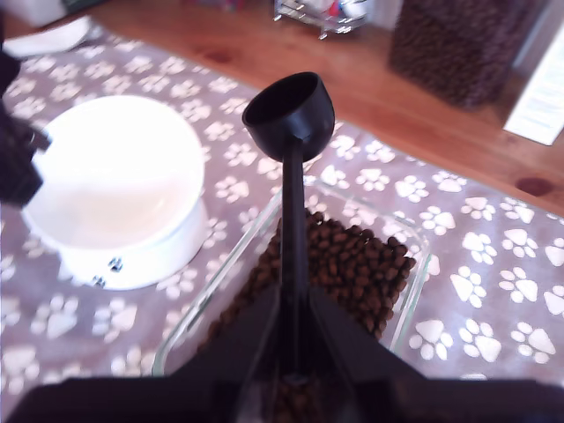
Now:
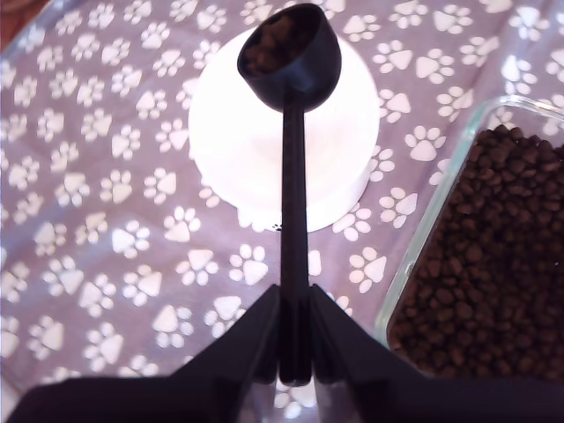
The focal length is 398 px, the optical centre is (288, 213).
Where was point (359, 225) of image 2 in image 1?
[183, 284]
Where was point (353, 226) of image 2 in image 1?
[177, 284]
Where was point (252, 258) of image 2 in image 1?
[61, 311]
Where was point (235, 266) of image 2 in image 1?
[40, 318]
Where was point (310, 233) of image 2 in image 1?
[133, 290]
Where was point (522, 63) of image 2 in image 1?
[338, 173]
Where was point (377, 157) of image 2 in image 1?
[213, 228]
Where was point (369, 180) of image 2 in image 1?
[202, 246]
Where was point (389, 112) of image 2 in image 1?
[230, 194]
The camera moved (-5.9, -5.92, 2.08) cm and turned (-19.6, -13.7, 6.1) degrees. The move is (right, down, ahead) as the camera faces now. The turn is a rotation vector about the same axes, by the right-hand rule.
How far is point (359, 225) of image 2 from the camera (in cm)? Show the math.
Same point in image 1: (183, 284)
Lens distortion: small
With the camera's turn undone = (183, 284) rotated by (19.6, 13.7, -6.1) degrees = (282, 151)
Disparity in x = 282 - 359 = -77 px
Pixels from centre = 282 - 288 = -6 px
Depth = (focal length * move right - pixels from centre * move ahead) / disparity = (398 * (-5.9) - (-6) * 2.08) / (-77) = (-2348.2 - (-12.48)) / (-77) = -2335.72 / (-77) = 30.3 cm
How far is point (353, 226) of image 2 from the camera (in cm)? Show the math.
Same point in image 1: (177, 284)
Lens distortion: small
With the camera's turn undone = (177, 284) rotated by (19.6, 13.7, -6.1) degrees = (277, 152)
Disparity in x = 277 - 353 = -76 px
Pixels from centre = 277 - 288 = -11 px
Depth = (focal length * move right - pixels from centre * move ahead) / disparity = (398 * (-5.9) - (-11) * 2.08) / (-76) = (-2348.2 - (-22.88)) / (-76) = -2325.32 / (-76) = 30.6 cm
